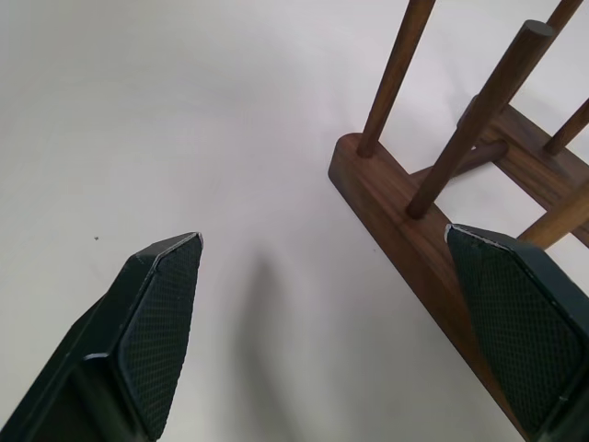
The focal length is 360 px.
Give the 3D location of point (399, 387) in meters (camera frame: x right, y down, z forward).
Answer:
(0.038, 0.058, 0.126)

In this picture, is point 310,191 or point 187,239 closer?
point 187,239

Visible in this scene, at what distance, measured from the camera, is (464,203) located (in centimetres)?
18.5

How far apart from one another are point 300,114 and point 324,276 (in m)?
0.098

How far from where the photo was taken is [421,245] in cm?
14.8

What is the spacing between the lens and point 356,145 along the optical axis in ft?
0.573

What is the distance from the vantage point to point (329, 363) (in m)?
0.129

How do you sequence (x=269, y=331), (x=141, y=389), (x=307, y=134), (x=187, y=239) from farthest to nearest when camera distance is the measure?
(x=307, y=134), (x=269, y=331), (x=187, y=239), (x=141, y=389)

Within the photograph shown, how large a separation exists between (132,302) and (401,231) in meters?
0.116

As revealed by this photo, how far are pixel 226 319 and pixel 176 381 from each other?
55 millimetres

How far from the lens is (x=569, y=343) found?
0.194 feet

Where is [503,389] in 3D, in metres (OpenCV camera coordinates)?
(0.044, 0.035, 0.075)

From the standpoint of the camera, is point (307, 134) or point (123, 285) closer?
point (123, 285)

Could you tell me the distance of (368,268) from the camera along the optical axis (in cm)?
15.6

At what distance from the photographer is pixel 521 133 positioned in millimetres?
199

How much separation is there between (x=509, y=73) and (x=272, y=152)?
0.364ft

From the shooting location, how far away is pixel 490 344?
8.1 centimetres

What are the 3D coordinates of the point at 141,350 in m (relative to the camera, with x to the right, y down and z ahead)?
(-0.026, 0.023, 0.063)

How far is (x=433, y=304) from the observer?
14.4 cm

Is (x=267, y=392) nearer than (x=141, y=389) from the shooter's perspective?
No

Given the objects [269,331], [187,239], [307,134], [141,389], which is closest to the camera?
[141,389]

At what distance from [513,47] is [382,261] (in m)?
0.092

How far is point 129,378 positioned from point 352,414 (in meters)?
0.086
